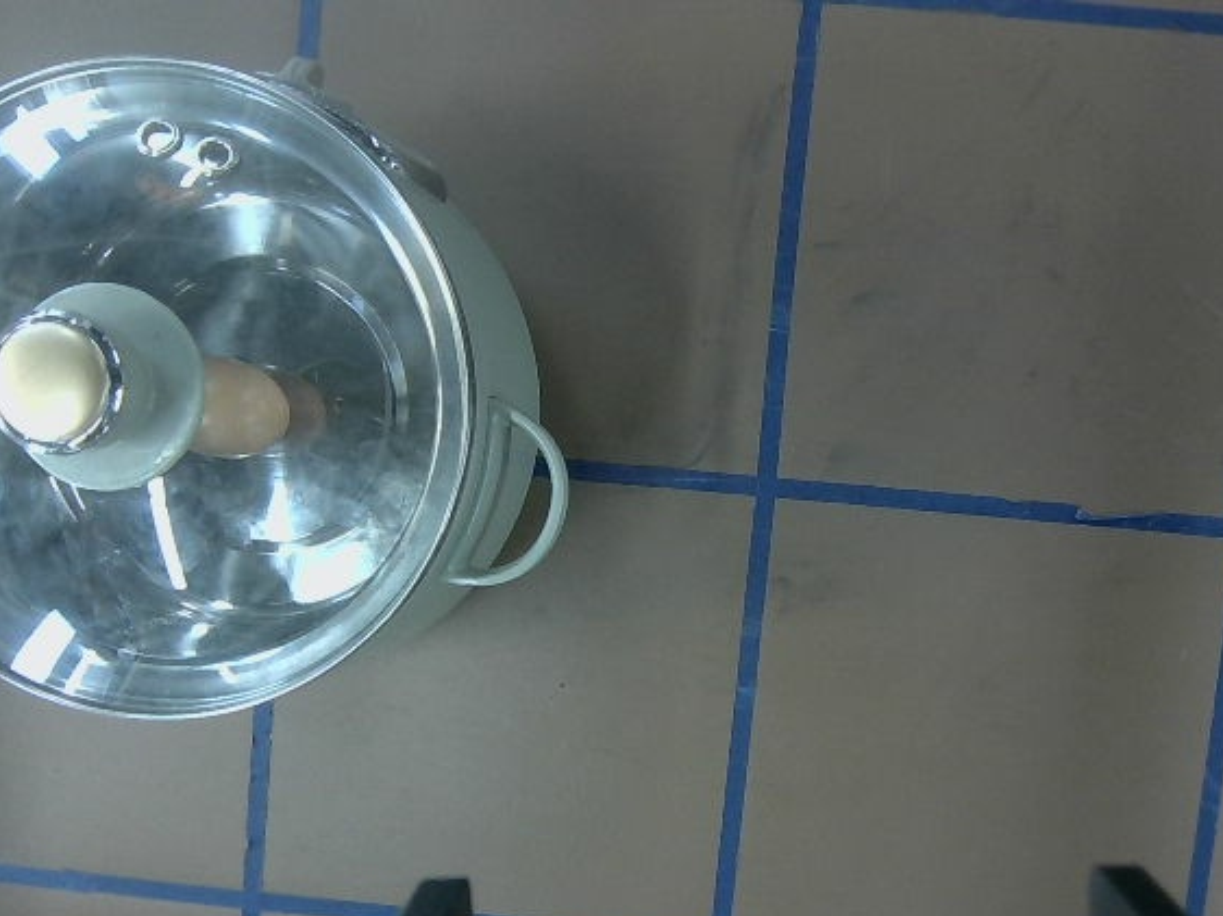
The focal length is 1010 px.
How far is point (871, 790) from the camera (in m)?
0.505
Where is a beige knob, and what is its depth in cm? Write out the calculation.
Pixel: (51, 368)
Edges: (53, 323), (53, 442)
Span in pixels = 442 − 323 = 119 px
Real span ≈ 3.6 cm
Distance = focal length × real span / span in pixels = 1010 × 3.6 / 119 = 30.6 cm
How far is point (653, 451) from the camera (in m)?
0.494
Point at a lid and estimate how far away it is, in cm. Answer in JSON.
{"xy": [236, 375], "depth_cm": 41.1}
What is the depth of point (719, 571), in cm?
49.8
